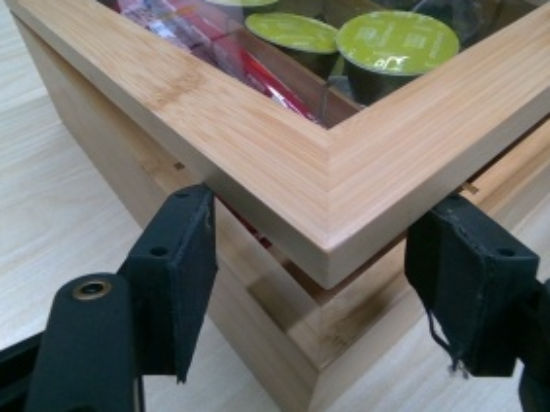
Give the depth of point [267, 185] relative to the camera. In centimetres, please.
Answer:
About 8.2 centimetres.
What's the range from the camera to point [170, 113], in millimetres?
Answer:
Somewhere near 100 millimetres.
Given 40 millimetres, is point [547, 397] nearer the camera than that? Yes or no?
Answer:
no
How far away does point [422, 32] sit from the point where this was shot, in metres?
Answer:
Looks like 0.186 metres.
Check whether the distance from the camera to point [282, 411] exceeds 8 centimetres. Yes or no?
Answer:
yes
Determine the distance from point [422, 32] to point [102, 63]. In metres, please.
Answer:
That's roughly 0.136 metres.
